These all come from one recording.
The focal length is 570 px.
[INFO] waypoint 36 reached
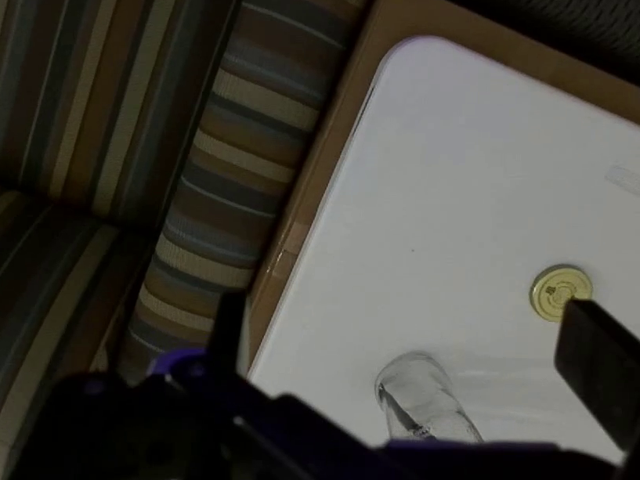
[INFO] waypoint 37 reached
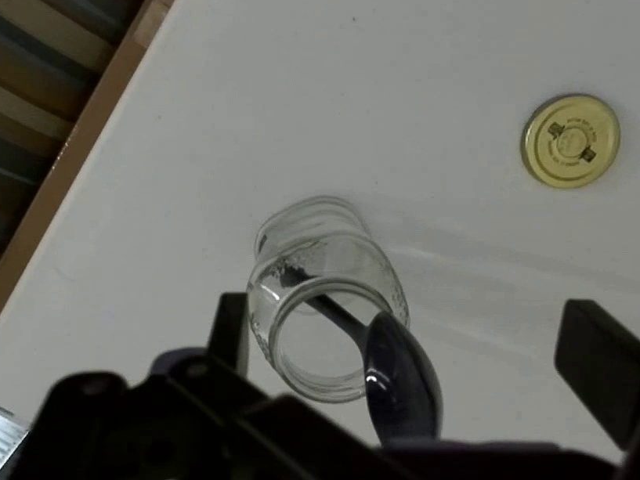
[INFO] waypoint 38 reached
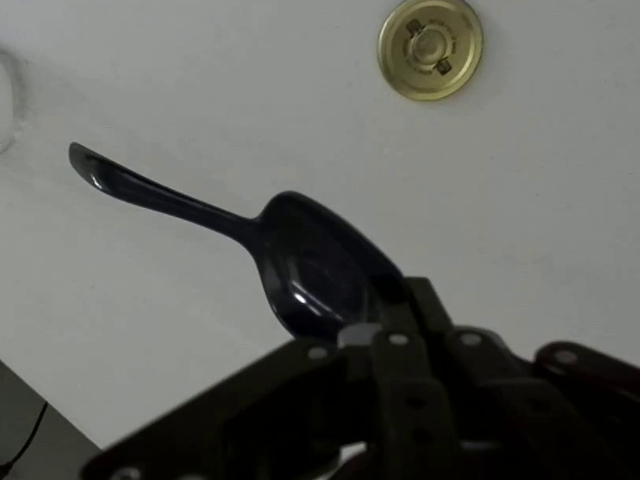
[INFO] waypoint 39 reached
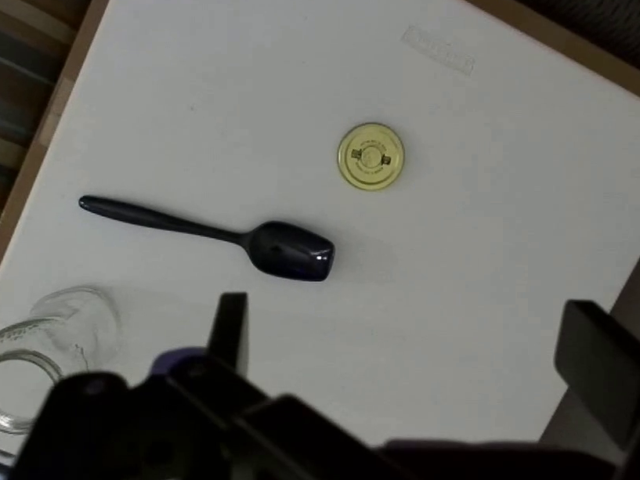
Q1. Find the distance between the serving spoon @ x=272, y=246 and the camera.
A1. The depth is 56.3 cm.

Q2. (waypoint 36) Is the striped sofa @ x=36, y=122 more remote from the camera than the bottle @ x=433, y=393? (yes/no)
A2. yes

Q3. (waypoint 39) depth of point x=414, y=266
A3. Point x=414, y=266 sits about 60.4 cm away.

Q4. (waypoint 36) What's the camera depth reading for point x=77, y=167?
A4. Point x=77, y=167 sits about 84.5 cm away.

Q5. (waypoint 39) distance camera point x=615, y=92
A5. Somewhere near 60.3 cm.

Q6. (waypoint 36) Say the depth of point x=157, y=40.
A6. Maybe 80.3 cm.

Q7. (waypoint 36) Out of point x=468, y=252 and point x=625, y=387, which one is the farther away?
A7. point x=468, y=252

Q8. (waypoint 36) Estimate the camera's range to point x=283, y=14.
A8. Approximately 61.1 cm.

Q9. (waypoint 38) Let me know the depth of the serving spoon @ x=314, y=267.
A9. About 18.1 cm from the camera.

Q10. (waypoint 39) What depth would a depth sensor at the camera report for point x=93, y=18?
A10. Estimated at 55.0 cm.

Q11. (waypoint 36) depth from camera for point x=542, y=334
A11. Somewhere near 67.4 cm.

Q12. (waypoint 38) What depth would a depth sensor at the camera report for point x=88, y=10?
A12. 38.8 cm from the camera.

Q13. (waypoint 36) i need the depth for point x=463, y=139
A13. Point x=463, y=139 sits about 60.6 cm away.

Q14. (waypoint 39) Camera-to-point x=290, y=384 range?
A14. Close to 60.6 cm.

